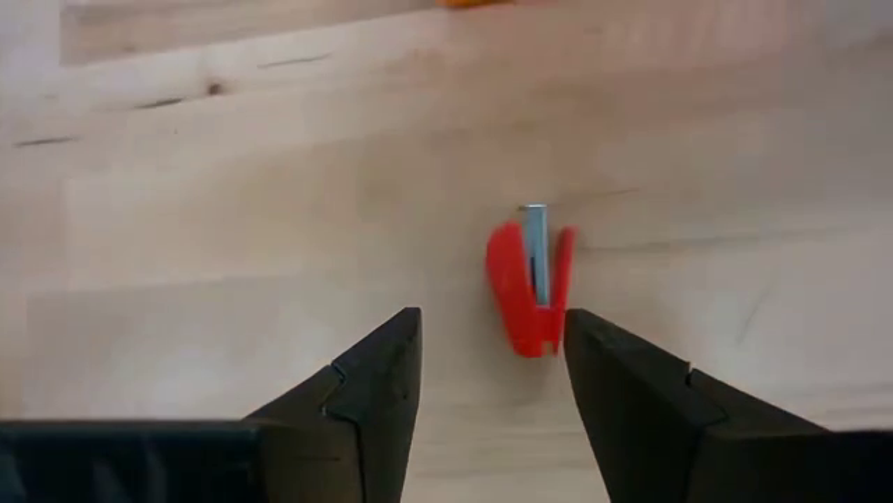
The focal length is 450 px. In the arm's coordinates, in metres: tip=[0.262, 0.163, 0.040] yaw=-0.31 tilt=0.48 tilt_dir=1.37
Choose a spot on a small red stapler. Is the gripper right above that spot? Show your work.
Small red stapler: at (529, 282)
Where the gripper would land: (487, 329)
Error right in the image ≈ 0.013 m
Error up in the image ≈ 0.015 m
Image right, in the arm's axes = (cos(yaw), sin(yaw)) = (cos(-0.31), sin(-0.31)) = (0.952, -0.305)
Image up, in the arm's axes = (-sin(yaw), cos(yaw)) = (0.305, 0.952)
Move = error right · image right + error up · image up = 0.013 · (0.952, -0.305) + 0.015 · (0.305, 0.952) = (0.017, 0.010) m
Target = tip + move = (0.262, 0.163) + (0.017, 0.010) = (0.279, 0.173) m
Length of the move = √(0.017² + 0.010²) = 0.01972 m
Lined up (within 0.02 m)? 0.01972 < 0.02, so yes
